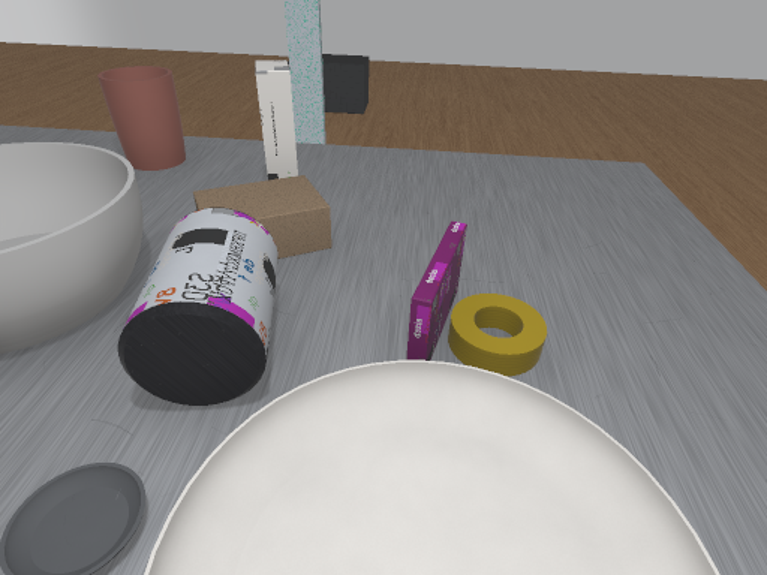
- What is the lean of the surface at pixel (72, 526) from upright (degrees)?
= 90
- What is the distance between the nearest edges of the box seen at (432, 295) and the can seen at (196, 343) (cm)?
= 7.9
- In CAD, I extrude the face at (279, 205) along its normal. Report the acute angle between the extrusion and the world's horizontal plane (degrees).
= 89
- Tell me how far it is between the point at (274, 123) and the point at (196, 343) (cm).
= 24.1
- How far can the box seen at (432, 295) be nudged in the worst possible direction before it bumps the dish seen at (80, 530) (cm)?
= 15.0
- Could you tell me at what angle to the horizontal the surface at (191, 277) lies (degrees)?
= 2
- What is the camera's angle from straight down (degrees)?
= 54
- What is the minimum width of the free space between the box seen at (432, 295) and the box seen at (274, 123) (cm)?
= 17.4
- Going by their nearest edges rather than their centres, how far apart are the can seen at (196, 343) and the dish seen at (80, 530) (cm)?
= 3.8
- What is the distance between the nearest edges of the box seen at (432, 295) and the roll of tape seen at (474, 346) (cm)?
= 0.5
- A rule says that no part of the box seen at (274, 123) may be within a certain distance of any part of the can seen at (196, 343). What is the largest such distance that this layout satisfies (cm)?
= 12.6
